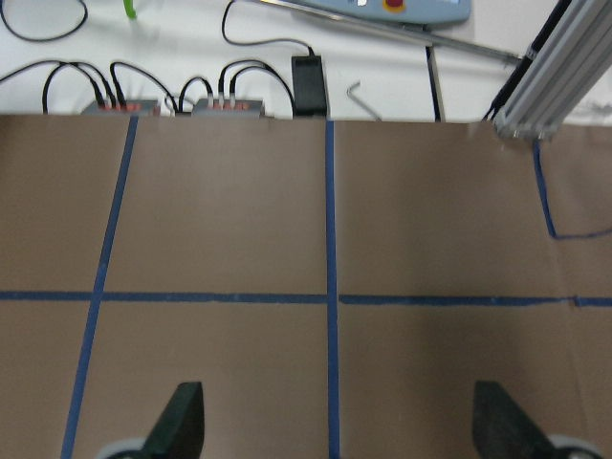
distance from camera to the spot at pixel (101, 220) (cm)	48.6
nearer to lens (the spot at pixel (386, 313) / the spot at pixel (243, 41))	spot at pixel (386, 313)
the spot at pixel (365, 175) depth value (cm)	51.8
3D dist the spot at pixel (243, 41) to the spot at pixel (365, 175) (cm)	33.8
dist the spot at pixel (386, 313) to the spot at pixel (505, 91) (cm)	29.7
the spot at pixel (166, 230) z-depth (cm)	48.4
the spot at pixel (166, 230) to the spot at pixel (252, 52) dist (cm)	35.0
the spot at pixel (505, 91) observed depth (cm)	51.8
